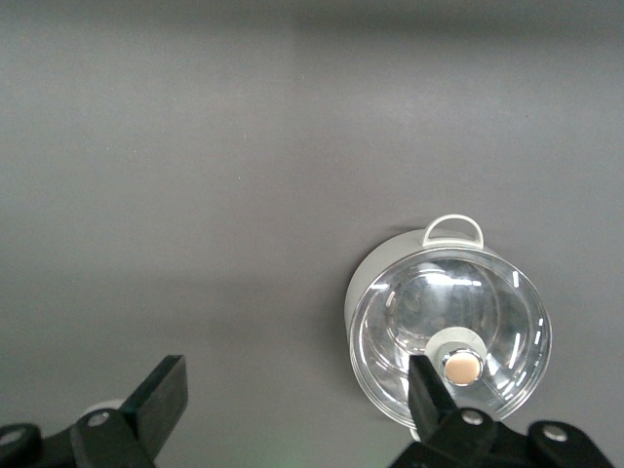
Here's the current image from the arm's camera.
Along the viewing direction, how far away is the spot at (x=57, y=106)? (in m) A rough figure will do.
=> 0.57 m.
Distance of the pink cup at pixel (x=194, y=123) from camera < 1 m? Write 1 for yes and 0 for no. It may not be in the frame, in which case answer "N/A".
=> N/A
